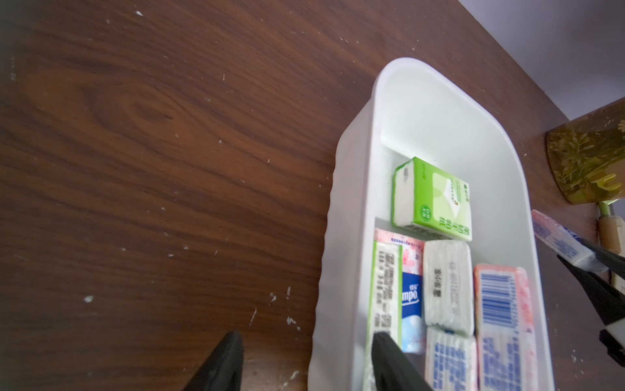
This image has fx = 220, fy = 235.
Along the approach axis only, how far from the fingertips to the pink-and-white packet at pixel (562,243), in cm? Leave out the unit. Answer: 14.8
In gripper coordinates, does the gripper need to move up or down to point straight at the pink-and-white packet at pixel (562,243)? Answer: down
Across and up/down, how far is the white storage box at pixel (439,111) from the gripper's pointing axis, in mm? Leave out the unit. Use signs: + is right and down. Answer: 101, -76
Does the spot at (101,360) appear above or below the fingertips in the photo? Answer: below
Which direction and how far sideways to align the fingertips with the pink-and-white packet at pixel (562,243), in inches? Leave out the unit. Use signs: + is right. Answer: 11.4
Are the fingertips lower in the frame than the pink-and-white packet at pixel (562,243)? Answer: yes
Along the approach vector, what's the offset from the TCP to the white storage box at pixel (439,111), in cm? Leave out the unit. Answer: 12.5
